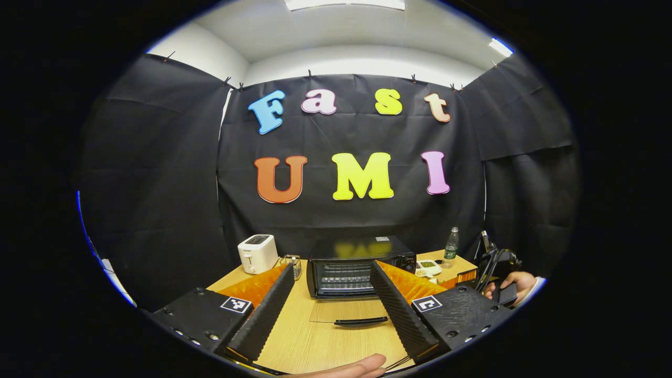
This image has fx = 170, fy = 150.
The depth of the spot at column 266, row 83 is 35.0 inches.
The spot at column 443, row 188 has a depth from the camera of 32.4 inches.
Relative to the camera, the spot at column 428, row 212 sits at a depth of 32.3 inches.
